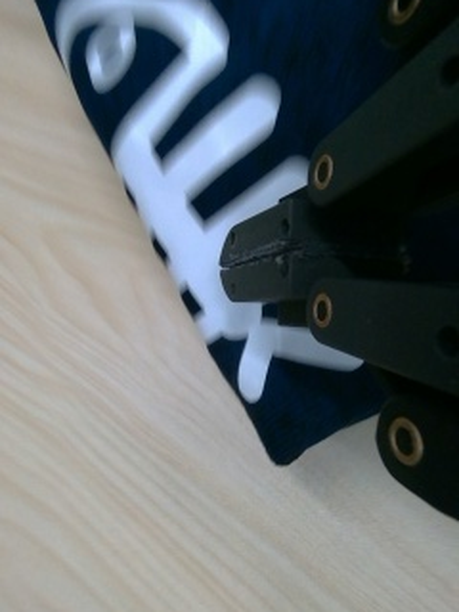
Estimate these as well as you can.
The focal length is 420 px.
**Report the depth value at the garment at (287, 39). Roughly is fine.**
12 cm.

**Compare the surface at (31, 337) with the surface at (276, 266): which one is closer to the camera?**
The surface at (276, 266).

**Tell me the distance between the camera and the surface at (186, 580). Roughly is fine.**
15 cm.

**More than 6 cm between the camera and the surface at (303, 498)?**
Yes.

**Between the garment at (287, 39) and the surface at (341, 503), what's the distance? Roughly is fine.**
15 cm.

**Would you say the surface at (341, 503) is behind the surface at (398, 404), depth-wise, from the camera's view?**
Yes.

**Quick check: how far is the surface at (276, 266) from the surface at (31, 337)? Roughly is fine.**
15 cm.

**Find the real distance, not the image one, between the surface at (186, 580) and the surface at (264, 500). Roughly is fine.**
4 cm.

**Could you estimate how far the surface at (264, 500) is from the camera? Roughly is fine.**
15 cm.

